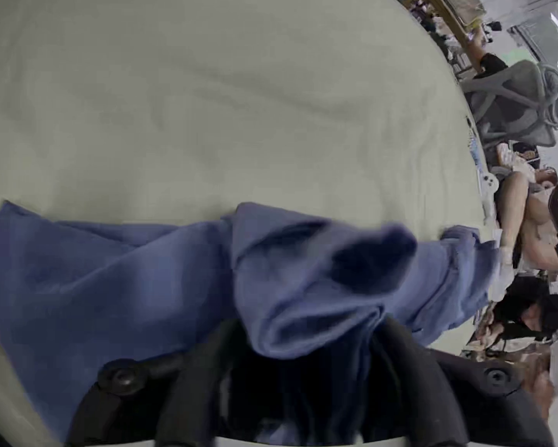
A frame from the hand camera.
> Please compare the point at <427, 218> and the point at <430, 326> and say which is nearer to the camera.
The point at <430, 326>
> Please determine how far apart the point at <341, 42> and the point at <280, 33> are. In cm, please. Roughly is fine.
Roughly 9 cm
> Estimate the camera's range to the point at <341, 42>. In cm, please. Roughly is fine.
Roughly 18 cm
> Of the two, the point at <280, 33> and the point at <494, 237>, which is closest to the camera?
The point at <280, 33>
> From this vantage point, how far off is the point at <255, 118>, in cm? Roughly is fine.
Roughly 12 cm
> Please report the distance between the lens and the point at <374, 127>. In cm, please. Roughly is fine.
Roughly 18 cm
> Work out how far the point at <374, 127> is from the point at <430, 326>. In cm, please. Roughly is fine.
Roughly 19 cm
> Next, the distance between the point at <255, 118> and the point at <494, 237>. In cm, please. Roughly is fine.
Roughly 77 cm
